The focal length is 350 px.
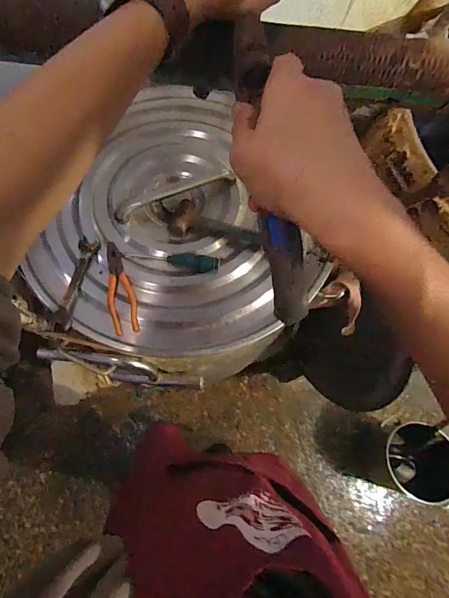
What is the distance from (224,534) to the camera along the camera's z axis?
12.25 inches

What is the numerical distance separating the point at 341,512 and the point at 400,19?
1850 mm

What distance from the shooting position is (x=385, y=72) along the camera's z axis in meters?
0.36

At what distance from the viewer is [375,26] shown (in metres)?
0.97

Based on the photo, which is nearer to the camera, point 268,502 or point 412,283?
point 412,283

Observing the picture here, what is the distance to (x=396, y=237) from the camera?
0.697 ft

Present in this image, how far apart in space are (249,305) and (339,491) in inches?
56.73

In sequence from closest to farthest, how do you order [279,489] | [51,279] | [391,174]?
1. [279,489]
2. [51,279]
3. [391,174]

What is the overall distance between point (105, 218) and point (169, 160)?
0.20 meters

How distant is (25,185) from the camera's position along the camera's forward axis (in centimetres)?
20.1

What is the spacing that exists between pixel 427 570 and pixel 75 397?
1.68 meters

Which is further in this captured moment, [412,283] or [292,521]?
[292,521]

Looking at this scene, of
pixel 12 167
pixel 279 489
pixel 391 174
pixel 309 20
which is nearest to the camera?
pixel 12 167

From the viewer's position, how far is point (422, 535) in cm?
175.3

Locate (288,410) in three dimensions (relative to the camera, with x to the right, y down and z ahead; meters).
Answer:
(0.281, 0.525, 1.761)

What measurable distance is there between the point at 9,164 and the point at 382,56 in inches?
14.09

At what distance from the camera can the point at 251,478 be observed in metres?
0.51

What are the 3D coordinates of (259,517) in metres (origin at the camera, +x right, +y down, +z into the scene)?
(0.028, 0.207, 0.353)

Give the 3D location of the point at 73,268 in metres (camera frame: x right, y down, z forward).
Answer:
(-0.310, -0.062, 0.678)

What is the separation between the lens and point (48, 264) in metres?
0.67

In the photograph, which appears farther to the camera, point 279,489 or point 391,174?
point 391,174

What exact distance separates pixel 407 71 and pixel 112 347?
0.61m

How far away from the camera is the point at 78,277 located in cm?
66.5
